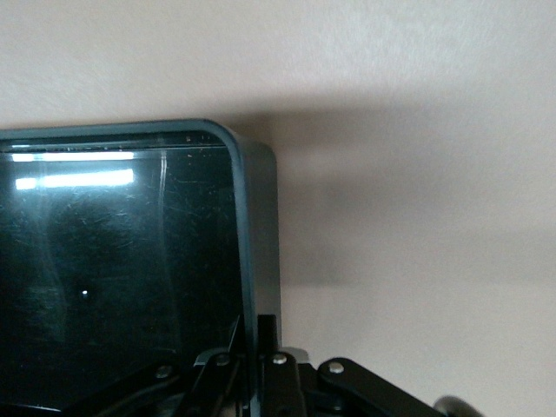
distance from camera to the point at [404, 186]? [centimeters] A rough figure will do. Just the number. 19
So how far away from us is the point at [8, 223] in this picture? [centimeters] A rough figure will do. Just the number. 23
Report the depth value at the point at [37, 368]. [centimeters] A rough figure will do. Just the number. 25
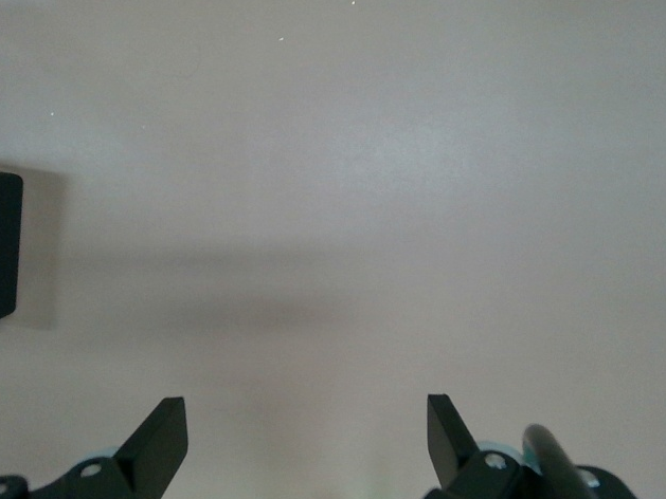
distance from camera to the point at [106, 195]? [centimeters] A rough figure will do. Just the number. 62
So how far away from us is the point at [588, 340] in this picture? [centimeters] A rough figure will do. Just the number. 63
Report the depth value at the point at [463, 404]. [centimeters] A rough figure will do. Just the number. 64
